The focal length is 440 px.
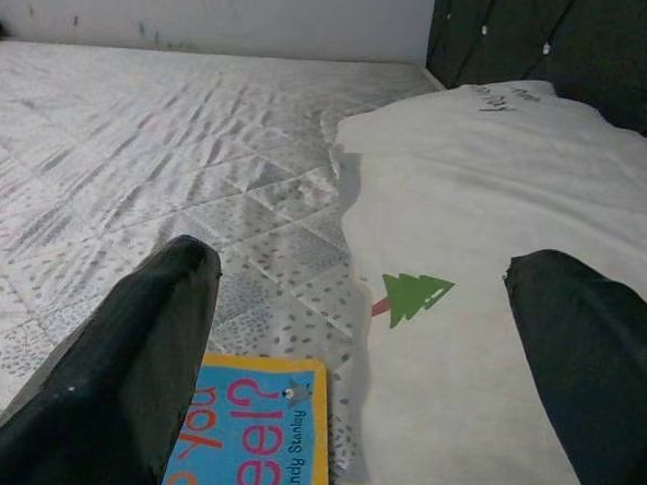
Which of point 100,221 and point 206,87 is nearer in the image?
point 100,221

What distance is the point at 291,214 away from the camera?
1.899 ft

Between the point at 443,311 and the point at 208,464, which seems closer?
the point at 443,311

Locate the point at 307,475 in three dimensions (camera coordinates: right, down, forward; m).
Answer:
(-0.010, 0.153, 0.292)

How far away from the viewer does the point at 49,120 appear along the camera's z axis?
0.80m

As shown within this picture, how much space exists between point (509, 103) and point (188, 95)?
0.73m

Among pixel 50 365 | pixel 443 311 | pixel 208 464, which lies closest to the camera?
pixel 50 365

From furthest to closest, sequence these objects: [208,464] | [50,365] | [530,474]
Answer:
[208,464] > [530,474] > [50,365]

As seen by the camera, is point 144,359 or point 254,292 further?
point 254,292

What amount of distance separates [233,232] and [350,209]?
0.558ft

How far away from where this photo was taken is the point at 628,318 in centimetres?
6.9

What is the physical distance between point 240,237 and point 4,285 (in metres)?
0.23

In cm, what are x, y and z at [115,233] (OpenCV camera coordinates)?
(-23.8, -1.1, 51.0)

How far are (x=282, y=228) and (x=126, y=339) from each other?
48.7 cm

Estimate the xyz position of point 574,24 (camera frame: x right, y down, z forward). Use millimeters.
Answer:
(338, -294, 593)

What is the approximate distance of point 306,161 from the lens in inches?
28.24

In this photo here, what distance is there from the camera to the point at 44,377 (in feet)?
0.20

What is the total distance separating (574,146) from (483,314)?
183 millimetres

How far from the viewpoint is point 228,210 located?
22.52 inches

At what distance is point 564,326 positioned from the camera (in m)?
0.08

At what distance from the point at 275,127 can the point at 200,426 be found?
622mm

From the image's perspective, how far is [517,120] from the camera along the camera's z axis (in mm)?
395

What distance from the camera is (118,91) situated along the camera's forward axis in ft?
3.14
